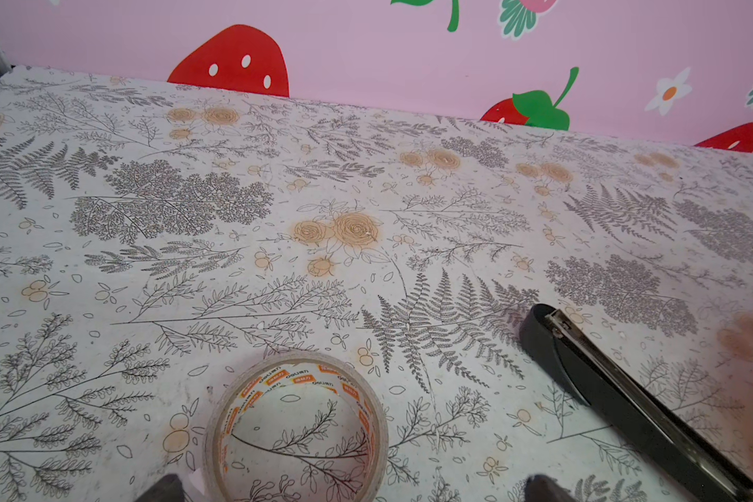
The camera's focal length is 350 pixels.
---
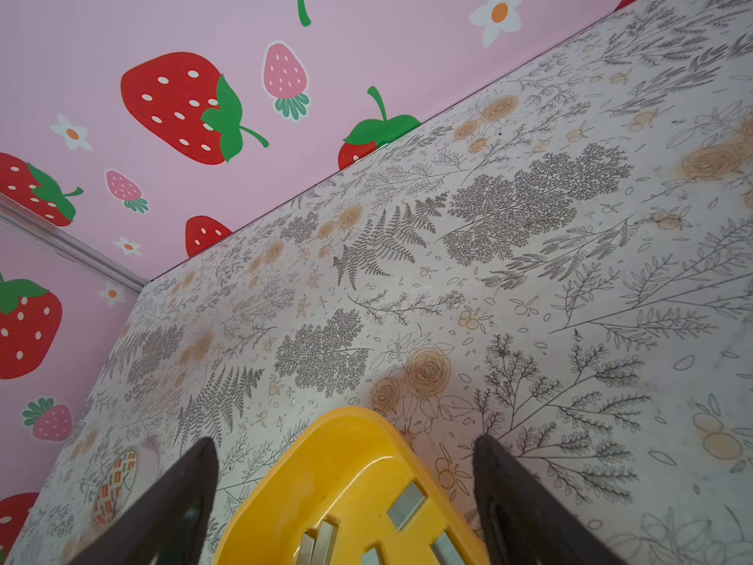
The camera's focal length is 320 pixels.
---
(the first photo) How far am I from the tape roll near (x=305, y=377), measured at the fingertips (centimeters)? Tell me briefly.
Around 12 cm to the tape roll near (x=305, y=377).
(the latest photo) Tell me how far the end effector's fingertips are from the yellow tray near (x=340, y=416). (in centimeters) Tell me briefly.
Roughly 12 cm.
